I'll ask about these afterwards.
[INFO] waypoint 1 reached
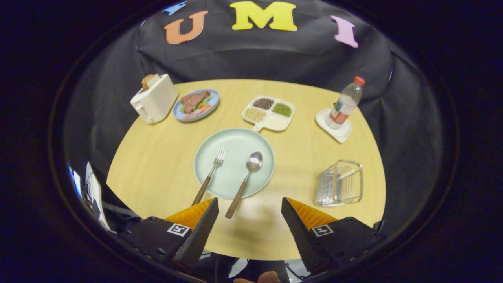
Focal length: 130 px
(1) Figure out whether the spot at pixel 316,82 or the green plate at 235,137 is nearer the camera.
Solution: the green plate at 235,137
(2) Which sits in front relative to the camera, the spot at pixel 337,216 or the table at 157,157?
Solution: the spot at pixel 337,216
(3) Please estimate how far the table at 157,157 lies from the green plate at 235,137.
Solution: about 0.282m
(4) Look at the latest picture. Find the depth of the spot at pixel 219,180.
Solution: about 0.287m
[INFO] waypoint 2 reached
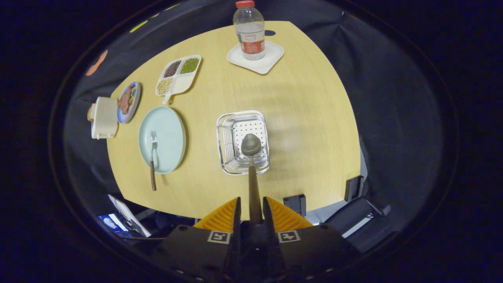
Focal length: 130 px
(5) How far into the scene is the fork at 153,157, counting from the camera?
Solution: about 0.300m
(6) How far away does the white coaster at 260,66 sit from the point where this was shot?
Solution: about 0.266m
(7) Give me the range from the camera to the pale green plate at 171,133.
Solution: about 0.294m
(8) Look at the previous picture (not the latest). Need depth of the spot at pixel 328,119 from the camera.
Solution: about 0.388m
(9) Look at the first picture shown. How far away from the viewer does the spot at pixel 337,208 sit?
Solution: about 0.228m
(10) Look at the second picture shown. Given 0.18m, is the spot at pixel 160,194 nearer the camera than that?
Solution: no
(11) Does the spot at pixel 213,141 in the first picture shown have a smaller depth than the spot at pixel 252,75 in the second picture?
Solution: no
